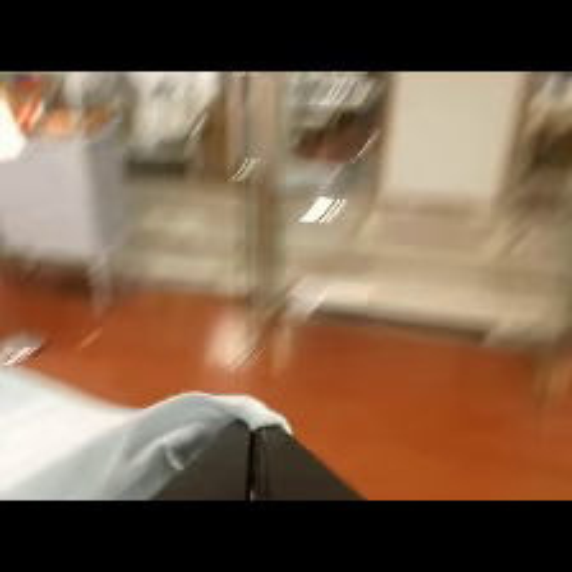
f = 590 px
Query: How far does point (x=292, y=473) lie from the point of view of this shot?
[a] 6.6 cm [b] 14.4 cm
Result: b
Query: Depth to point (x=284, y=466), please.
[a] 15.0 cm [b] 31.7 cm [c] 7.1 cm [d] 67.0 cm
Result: a
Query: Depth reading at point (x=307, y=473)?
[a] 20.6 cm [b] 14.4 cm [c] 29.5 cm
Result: b
